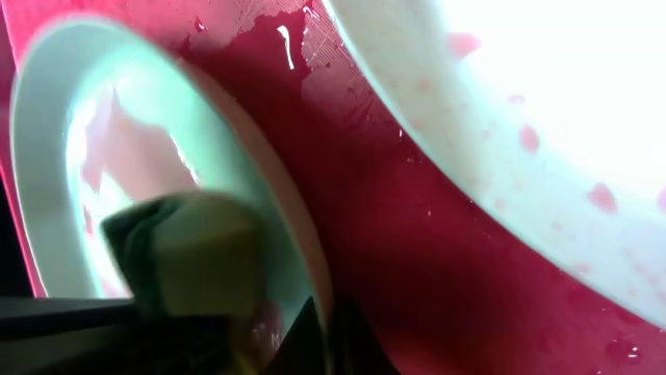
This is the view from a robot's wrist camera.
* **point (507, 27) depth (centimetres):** 6.1
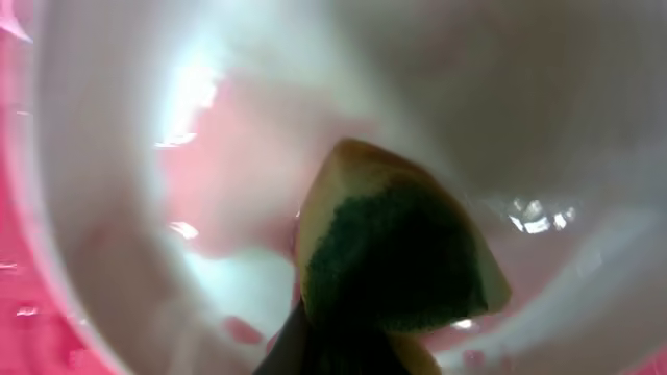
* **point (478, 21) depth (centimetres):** 8.1
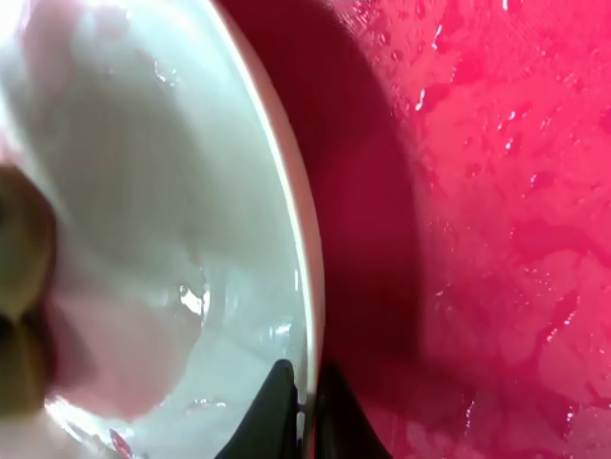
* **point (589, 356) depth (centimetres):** 7.4
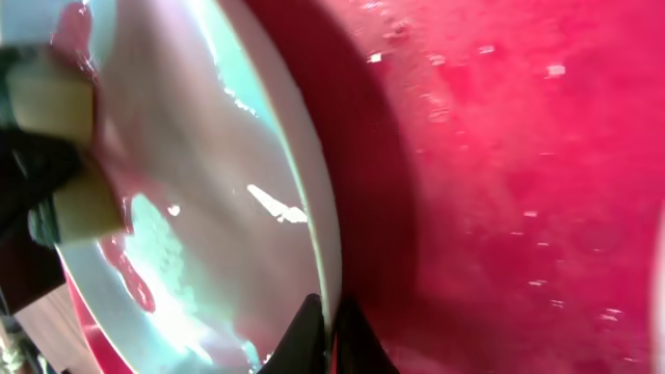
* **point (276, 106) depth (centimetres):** 8.4
